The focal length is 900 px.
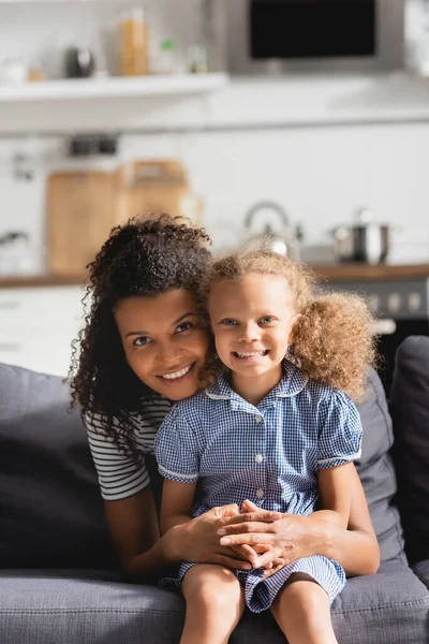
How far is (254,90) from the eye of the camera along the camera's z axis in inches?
177

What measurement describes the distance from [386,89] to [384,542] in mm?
3138

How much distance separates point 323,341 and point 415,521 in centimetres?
53

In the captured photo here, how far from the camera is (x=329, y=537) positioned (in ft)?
4.91

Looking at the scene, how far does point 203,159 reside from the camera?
4.59 meters

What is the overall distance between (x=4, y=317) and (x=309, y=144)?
1769mm

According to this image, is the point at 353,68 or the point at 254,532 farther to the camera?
the point at 353,68

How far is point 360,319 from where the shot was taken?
166 centimetres

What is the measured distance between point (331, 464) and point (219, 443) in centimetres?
20

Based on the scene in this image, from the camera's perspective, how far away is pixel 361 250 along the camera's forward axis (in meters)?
4.06

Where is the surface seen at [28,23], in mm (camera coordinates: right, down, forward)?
(-938, -1506, 4535)

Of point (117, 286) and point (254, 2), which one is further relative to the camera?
point (254, 2)

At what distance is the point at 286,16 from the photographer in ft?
14.6

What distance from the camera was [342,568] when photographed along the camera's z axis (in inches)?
61.1

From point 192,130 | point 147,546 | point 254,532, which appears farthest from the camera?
point 192,130

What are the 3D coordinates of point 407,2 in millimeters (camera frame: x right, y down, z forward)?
(953, -1579, 4453)

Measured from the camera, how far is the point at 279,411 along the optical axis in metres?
1.59

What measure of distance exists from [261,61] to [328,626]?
3.55m

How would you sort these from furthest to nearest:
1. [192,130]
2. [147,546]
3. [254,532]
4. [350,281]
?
[192,130] → [350,281] → [147,546] → [254,532]

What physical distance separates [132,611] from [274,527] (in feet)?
0.90

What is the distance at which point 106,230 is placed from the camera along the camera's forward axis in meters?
4.47

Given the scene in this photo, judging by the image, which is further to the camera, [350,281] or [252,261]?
[350,281]

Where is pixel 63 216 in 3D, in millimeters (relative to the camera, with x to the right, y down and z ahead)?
(-757, -531, 4520)
